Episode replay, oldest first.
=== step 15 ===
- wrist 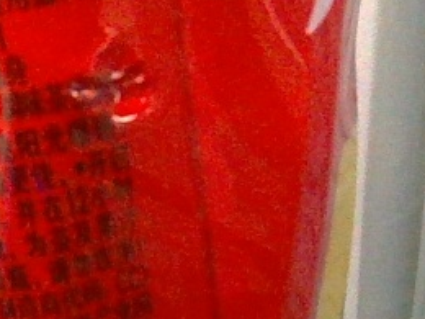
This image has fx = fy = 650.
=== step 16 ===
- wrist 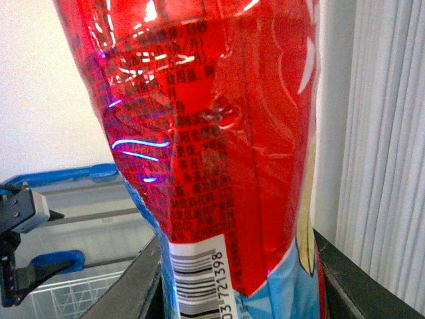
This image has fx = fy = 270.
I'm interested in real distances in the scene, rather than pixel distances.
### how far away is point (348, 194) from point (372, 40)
Around 38.2 centimeters.

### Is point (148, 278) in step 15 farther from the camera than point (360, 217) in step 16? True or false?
False.

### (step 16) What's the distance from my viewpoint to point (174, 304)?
Around 6.6 centimeters.

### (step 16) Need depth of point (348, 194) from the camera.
Around 71.4 centimeters.

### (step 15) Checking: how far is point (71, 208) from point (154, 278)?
Around 1.1 centimeters.

